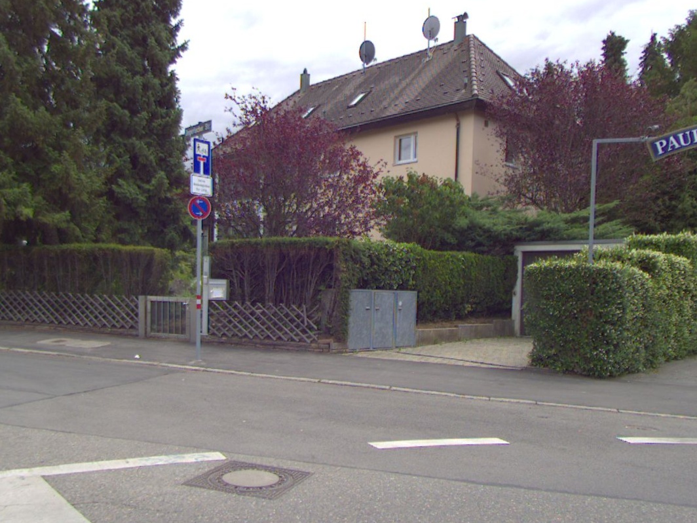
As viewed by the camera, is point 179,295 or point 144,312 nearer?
point 144,312

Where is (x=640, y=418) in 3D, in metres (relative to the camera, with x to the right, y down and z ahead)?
(3.66, 1.91, 8.35)

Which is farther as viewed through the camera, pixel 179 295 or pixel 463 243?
pixel 463 243

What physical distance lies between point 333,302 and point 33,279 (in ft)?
26.3

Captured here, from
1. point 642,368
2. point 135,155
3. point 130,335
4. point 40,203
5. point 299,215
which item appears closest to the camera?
point 642,368

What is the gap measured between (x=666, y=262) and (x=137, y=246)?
11.4m

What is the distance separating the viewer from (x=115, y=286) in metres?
15.2

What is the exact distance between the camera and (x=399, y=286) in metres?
14.9

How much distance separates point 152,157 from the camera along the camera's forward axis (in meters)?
17.9

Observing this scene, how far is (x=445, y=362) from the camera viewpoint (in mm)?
12014

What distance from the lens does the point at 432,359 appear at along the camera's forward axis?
1220 cm

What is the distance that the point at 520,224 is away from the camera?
17813 millimetres

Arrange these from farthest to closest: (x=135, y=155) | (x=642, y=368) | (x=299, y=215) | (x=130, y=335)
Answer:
1. (x=299, y=215)
2. (x=135, y=155)
3. (x=130, y=335)
4. (x=642, y=368)

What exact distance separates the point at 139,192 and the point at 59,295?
3.48m

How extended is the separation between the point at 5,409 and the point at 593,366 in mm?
9368

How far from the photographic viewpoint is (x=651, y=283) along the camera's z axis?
13201 millimetres

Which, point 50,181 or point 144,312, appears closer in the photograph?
point 144,312

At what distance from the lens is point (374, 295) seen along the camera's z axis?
13989 mm

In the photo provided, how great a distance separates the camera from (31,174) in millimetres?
15736

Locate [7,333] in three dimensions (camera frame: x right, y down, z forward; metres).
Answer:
(-7.61, 1.54, 13.77)

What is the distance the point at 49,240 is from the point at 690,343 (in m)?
16.0

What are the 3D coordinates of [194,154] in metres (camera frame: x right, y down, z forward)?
(-2.81, -1.85, 11.69)

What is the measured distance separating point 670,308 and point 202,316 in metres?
9.91
